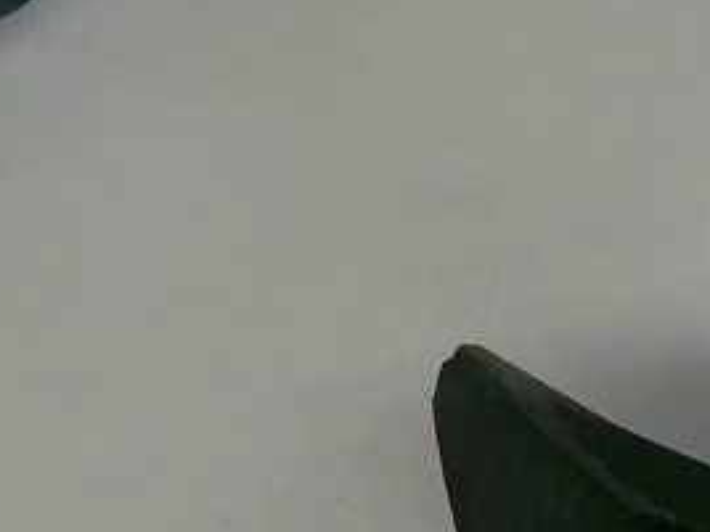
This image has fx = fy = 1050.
Looking through the camera, the spot at pixel (176,485) is about 47.0 centimeters away.
The depth gap between the spot at pixel (626,348) and the farther spot at pixel (313,215) is 6.5 centimeters.
Comparing how far the spot at pixel (64,369) and the spot at pixel (290,149) are from the camera, the farther is the spot at pixel (64,369).
